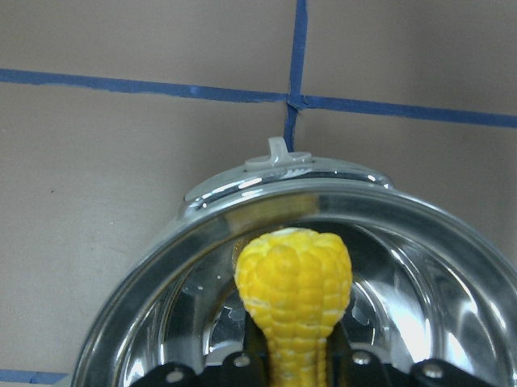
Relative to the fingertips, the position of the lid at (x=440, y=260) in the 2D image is higher.
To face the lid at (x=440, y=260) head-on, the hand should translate 7.9 cm to the right and 2.1 cm up.
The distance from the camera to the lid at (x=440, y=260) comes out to 19.0 cm.
